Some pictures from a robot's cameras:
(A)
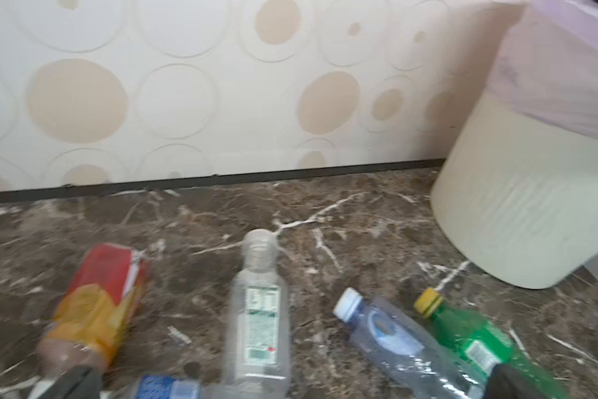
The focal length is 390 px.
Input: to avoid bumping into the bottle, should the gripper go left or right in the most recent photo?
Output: Left.
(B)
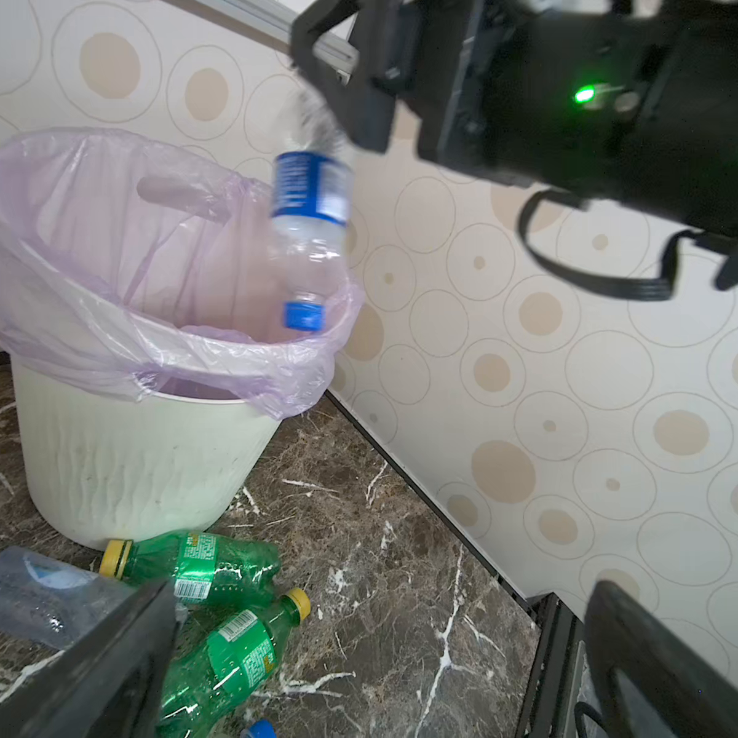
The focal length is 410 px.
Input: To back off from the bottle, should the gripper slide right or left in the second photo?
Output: Right.
